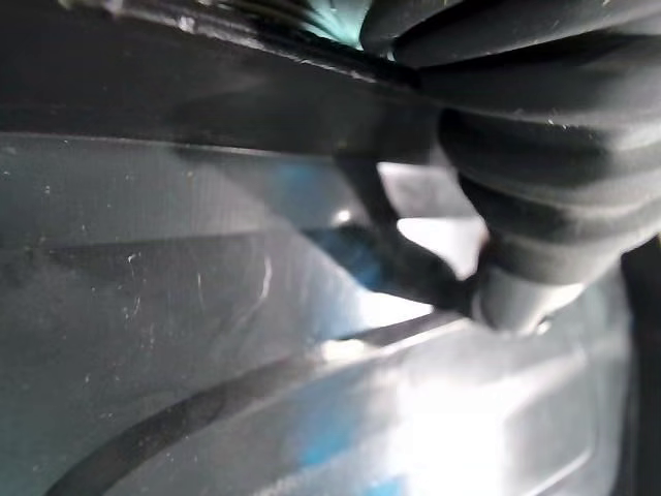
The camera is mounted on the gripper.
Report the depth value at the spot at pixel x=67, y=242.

In camera coordinates, the spot at pixel x=67, y=242 has a depth of 3 inches.

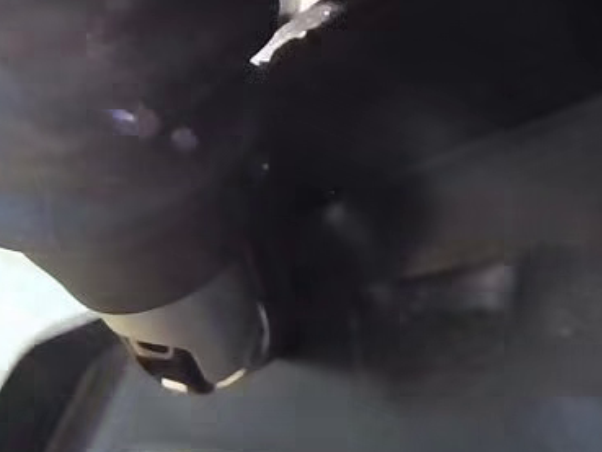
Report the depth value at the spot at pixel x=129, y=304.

In camera coordinates, the spot at pixel x=129, y=304 has a depth of 3 inches.

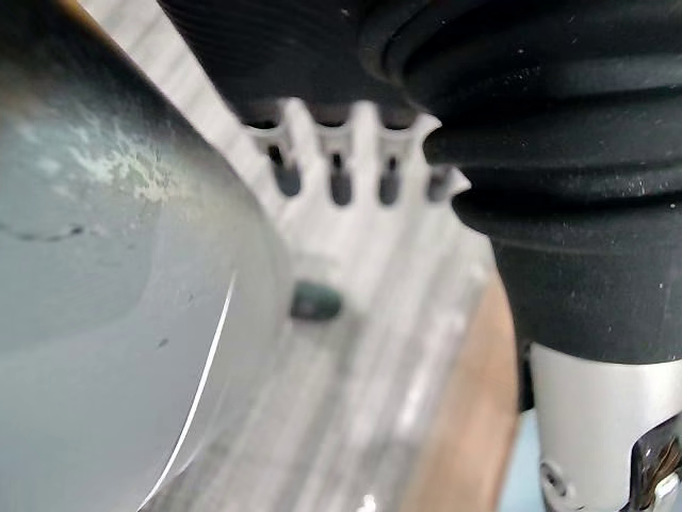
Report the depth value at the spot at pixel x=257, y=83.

In camera coordinates, the spot at pixel x=257, y=83 has a depth of 4 inches.

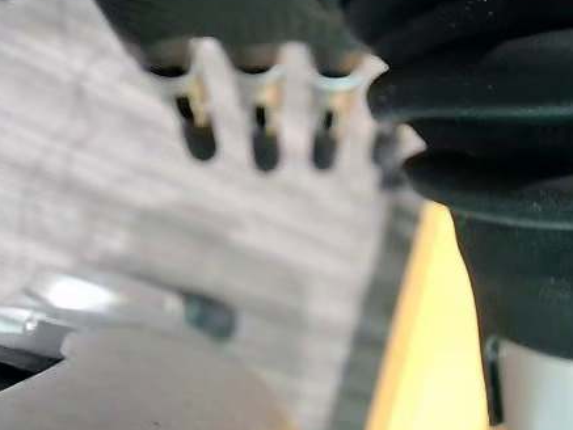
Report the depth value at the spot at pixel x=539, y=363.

In camera coordinates, the spot at pixel x=539, y=363 has a depth of 3 inches.

